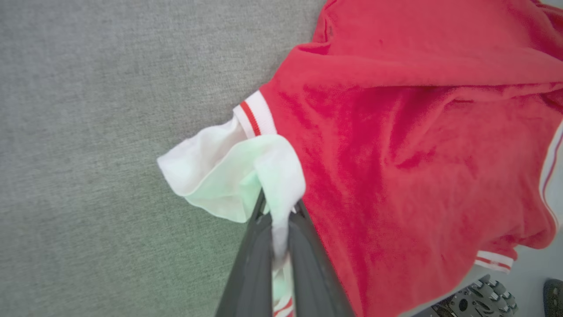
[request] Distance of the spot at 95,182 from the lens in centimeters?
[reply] 11.5
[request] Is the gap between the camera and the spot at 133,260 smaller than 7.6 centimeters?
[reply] Nope
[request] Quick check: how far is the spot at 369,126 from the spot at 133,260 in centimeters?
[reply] 16.6
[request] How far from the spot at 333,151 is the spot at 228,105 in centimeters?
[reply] 7.1
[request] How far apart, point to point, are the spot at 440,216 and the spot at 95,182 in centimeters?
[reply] 22.1
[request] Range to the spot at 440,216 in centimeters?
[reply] 15.1
